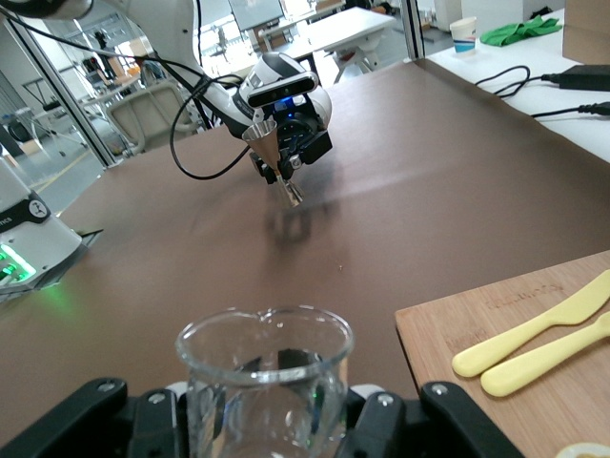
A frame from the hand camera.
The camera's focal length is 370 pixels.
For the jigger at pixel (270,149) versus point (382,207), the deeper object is point (382,207).
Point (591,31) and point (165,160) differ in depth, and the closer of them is point (591,31).
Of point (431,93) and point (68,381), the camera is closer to point (68,381).
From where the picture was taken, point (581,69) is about 27.2 inches away.
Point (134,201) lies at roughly 38.0 inches from the camera.
